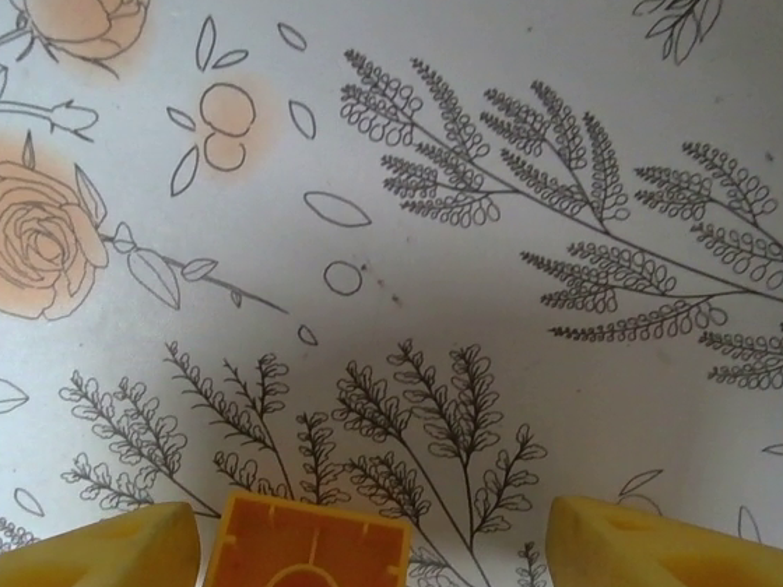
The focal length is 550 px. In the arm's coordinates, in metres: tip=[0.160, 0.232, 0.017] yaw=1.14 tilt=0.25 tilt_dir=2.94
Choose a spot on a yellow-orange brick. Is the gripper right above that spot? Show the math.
Yellow-orange brick: at (301, 583)
Going straight down, the gripper lands at: (373, 524)
Error right in the image ≈ -0.012 m
Error up in the image ≈ -0.008 m
Image right, in the arm's axes = (cos(yaw), sin(yaw)) = (cos(1.14), sin(1.14)) = (0.418, 0.909)
Image up, in the arm's axes = (-sin(yaw), cos(yaw)) = (-0.909, 0.418)
Move = error right × image right + error up × image up = -0.012 × (0.418, 0.909) + (-0.008) × (-0.909, 0.418) = (0.002, -0.014) m
New position = tip + move = (0.160, 0.232) + (0.002, -0.014) = (0.162, 0.218) m
Length of the move = √(0.002² + (-0.014)²) = 0.014 m
Lined up (within 0.02 m)? 0.014 < 0.02, so yes
